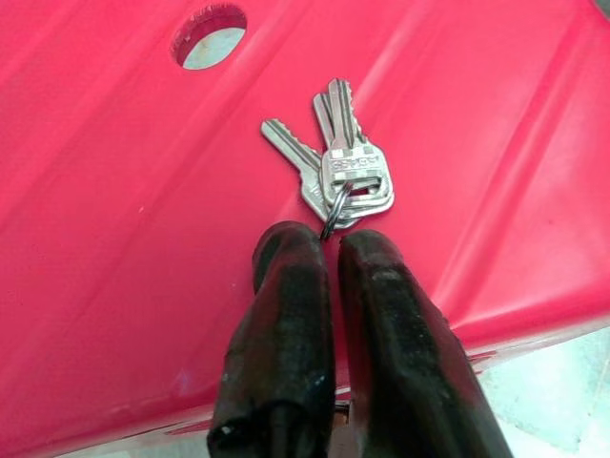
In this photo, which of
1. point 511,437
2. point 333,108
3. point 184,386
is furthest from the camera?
point 511,437

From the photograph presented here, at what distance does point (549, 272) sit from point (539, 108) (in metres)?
0.049

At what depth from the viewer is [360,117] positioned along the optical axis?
0.116 meters

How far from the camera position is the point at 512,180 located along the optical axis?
0.343ft

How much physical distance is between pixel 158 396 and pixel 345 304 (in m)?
0.055

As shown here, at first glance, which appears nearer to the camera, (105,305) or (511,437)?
(105,305)

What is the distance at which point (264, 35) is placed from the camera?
0.138 m

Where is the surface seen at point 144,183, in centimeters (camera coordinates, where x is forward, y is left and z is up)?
(12.2, 5.0, 1.2)

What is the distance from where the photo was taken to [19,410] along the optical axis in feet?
0.350

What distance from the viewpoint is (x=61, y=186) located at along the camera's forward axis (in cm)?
12.9

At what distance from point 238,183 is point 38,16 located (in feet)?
0.435

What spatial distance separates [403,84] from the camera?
0.118 meters

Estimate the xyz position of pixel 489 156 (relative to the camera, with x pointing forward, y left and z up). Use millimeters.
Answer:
(108, -54, 19)

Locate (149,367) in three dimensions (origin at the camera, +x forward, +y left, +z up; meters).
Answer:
(0.101, 0.040, -0.038)

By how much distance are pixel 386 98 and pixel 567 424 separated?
51.6 centimetres

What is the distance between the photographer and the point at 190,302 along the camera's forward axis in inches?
4.12

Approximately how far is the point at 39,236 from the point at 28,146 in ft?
0.138

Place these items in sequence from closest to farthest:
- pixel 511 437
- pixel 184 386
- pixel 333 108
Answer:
pixel 184 386 < pixel 333 108 < pixel 511 437

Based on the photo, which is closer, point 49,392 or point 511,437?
point 49,392

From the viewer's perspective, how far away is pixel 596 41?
115mm

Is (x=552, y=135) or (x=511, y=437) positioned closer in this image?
(x=552, y=135)

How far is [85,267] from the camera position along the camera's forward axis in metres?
0.115

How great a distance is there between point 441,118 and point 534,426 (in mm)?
494
